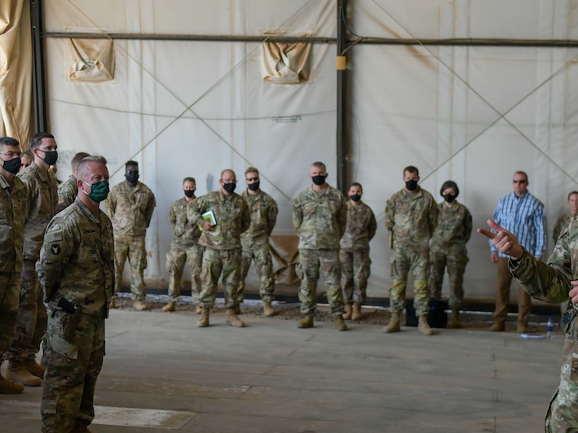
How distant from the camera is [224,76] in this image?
11369 millimetres

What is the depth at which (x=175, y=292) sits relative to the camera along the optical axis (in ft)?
37.2

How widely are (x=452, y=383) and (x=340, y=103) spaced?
456 centimetres

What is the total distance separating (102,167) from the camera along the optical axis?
16.6 ft

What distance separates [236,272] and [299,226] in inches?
34.6

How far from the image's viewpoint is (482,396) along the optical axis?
699 cm

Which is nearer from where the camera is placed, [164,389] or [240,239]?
[164,389]

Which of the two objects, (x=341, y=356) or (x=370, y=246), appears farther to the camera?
(x=370, y=246)

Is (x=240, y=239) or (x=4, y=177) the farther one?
(x=240, y=239)

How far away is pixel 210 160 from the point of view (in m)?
11.6

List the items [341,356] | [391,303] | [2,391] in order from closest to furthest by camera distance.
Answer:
[2,391], [341,356], [391,303]

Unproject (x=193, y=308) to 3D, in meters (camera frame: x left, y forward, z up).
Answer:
(1.19, 11.56, -1.15)

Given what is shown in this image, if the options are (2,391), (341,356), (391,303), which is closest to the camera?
(2,391)

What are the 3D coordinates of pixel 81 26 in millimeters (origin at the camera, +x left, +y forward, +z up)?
(2620, 11530, 2410)

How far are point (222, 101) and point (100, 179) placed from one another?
6.51m

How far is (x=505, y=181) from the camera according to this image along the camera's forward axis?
11.0 m

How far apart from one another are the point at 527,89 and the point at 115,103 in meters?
5.03

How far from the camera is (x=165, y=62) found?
451 inches

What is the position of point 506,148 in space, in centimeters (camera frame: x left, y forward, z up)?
(-255, 1098, 80)

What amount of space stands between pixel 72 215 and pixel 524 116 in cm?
721

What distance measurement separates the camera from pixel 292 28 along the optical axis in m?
11.2

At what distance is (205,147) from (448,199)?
3088 millimetres

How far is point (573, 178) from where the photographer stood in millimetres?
10841
